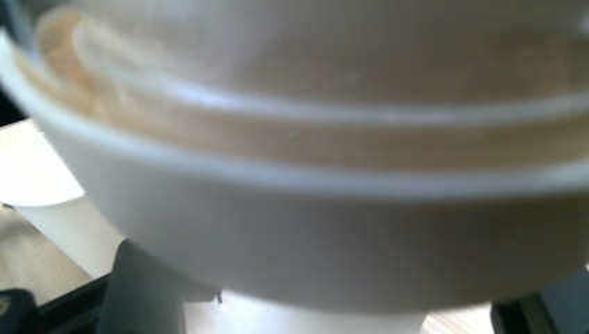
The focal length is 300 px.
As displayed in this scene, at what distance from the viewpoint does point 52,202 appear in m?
0.151

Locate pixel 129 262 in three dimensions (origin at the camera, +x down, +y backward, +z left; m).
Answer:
(0.019, -0.058, 0.032)

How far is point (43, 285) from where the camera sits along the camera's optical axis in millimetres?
206

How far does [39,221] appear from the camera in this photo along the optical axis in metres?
0.158

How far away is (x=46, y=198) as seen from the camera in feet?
0.505

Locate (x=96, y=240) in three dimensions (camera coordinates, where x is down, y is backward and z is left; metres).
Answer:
(0.043, -0.174, 0.114)

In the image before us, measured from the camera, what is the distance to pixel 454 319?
196 millimetres

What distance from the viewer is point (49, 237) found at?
0.170 m

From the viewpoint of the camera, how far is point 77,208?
0.523ft

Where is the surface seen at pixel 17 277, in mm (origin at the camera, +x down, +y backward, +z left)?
(77, -210, 193)

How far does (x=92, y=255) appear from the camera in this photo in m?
0.179

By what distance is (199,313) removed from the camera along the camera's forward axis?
0.638ft
